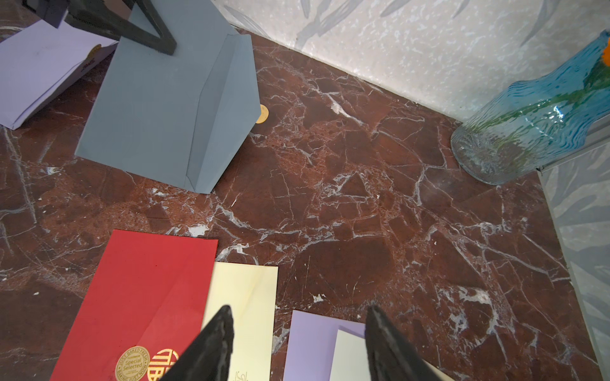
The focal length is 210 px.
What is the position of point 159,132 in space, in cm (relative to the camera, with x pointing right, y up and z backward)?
(-15.0, 6.0, -23.2)

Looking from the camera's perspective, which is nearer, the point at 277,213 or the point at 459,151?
the point at 277,213

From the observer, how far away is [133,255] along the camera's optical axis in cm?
22.6

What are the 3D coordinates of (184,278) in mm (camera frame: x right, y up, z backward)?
(-120, -85, -225)

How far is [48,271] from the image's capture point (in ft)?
0.673

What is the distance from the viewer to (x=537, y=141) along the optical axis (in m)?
0.312

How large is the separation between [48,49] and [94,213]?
25.7 cm

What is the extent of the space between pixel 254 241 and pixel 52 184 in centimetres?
23.0

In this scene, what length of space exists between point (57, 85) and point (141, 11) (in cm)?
14.8

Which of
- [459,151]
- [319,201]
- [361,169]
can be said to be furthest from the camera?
[459,151]

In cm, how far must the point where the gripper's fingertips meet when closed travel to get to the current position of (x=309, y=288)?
16.6

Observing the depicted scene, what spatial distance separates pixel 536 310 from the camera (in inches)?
12.15

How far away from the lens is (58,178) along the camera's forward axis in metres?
0.240

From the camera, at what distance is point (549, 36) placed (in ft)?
1.153

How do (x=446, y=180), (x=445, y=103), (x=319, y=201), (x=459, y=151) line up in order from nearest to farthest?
1. (x=319, y=201)
2. (x=446, y=180)
3. (x=459, y=151)
4. (x=445, y=103)

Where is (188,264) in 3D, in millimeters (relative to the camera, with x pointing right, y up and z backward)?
(-118, -74, -232)

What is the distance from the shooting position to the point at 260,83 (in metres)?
0.369

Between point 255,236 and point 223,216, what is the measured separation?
4.6cm

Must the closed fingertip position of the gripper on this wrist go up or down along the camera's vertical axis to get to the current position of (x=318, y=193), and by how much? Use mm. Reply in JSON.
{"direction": "up", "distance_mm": 48}

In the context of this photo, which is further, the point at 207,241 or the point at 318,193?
the point at 318,193

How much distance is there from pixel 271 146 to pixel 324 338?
0.240m

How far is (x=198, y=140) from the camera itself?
9.85 inches

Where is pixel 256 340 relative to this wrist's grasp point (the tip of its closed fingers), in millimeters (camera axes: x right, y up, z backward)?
(-43, -91, -123)

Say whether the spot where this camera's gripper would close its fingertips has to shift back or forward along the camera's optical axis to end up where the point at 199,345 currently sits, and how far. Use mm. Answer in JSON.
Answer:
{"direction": "back", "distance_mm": 25}

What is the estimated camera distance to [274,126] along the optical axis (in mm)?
338

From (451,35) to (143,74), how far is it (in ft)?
1.588

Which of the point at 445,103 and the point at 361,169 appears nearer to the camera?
the point at 361,169
